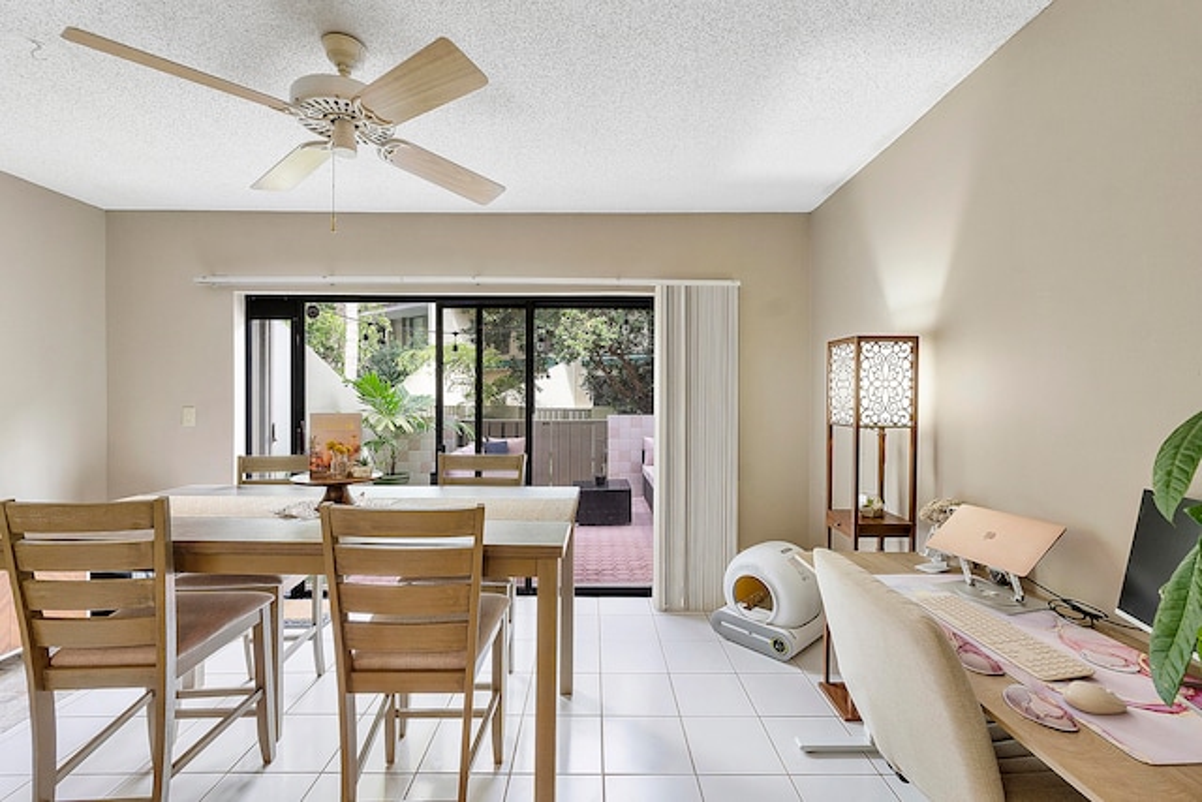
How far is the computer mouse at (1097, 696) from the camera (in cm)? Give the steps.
Edges: (1061, 692), (1126, 705)
Real size ≈ 12.5 cm
Size in the image = √((1126 - 1061)² + (705 - 692)²) = 66 px
Focal length ≈ 610 px
Depth = focal length · real size / size in the image = 610 · 12.5 / 66 = 115.5 cm
